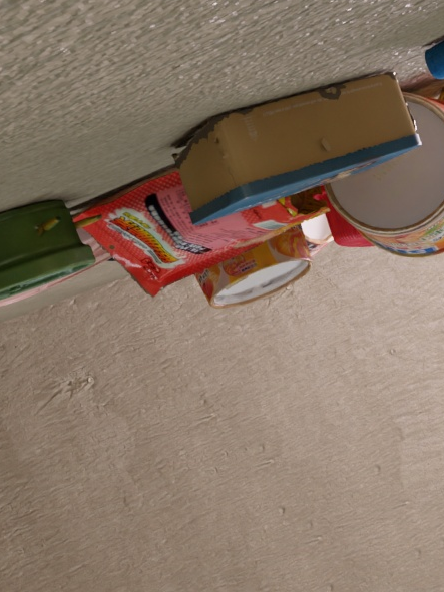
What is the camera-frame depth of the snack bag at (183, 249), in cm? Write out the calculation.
Edge pixels: (132, 278), (321, 187)
True size parallel to the image plane: about 18.2 cm
Apparent size = sqrt((321 - 132)^2 + (278 - 187)^2) = 210 px
Focal length: about 920 px
Distance = focal length * true size / apparent size = 920 * 18.2 / 210 = 79.7 cm
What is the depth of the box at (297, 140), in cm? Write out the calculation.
Edge pixels: (181, 179), (406, 105)
True size parallel to the image plane: about 17.1 cm
Apparent size = sqrt((406 - 181)^2 + (179 - 105)^2) = 237 px
Distance = focal length * true size / apparent size = 920 * 17.1 / 237 = 66.4 cm
